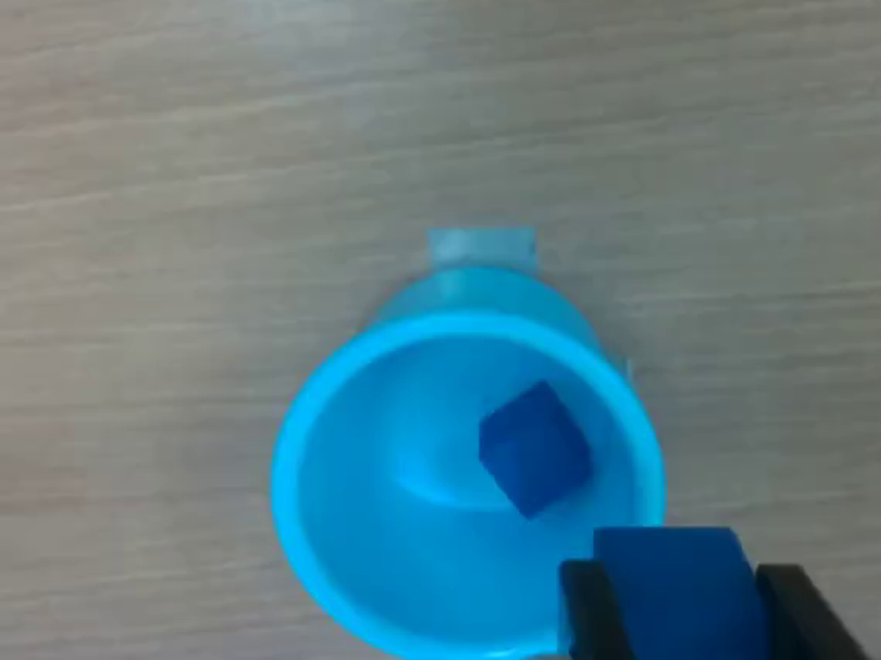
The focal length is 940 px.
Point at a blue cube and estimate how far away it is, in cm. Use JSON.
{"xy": [534, 450], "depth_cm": 28.7}
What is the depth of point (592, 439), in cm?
29.3
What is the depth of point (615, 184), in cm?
28.8
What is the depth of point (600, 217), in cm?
29.1
